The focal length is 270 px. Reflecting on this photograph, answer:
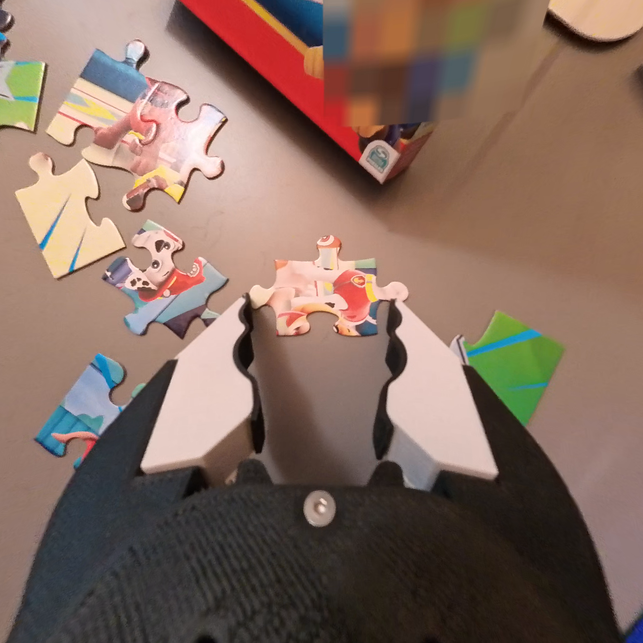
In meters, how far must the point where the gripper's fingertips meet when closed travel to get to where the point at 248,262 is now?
0.047

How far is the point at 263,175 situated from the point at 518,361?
0.181 metres

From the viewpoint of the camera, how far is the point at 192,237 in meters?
0.157

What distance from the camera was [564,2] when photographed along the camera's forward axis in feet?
0.510

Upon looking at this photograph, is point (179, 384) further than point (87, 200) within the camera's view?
No

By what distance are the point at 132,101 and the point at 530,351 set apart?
273 mm

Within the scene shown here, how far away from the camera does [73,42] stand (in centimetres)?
16.1

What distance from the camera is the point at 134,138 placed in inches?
6.24

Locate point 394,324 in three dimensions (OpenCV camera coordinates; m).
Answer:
(0.034, 0.001, 0.125)

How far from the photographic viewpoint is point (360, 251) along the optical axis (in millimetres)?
156

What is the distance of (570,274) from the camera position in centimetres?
15.4

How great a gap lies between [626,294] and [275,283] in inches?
7.88

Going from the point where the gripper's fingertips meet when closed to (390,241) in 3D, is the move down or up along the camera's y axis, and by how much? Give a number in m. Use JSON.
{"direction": "up", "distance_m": 0.032}

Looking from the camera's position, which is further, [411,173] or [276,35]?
[411,173]

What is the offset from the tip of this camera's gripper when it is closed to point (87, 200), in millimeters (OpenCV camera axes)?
(-137, -57, 6)

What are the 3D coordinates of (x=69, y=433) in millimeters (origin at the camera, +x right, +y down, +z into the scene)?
(-142, 63, 152)

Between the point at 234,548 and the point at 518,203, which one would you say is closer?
the point at 234,548

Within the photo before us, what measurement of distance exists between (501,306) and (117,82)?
26.0 centimetres

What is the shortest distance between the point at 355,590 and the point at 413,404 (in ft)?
0.142

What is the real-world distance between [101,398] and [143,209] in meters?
0.111

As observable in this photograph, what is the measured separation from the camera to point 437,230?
0.156m

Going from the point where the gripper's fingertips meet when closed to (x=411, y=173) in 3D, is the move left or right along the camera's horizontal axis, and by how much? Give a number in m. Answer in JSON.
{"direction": "right", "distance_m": 0.052}

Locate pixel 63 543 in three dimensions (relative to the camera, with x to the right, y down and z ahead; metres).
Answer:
(-0.046, 0.040, 0.049)

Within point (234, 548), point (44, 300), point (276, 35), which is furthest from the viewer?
point (44, 300)

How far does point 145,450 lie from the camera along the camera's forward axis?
0.207 ft

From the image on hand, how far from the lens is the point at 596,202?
156 millimetres

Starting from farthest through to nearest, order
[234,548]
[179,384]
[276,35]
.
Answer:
1. [276,35]
2. [179,384]
3. [234,548]
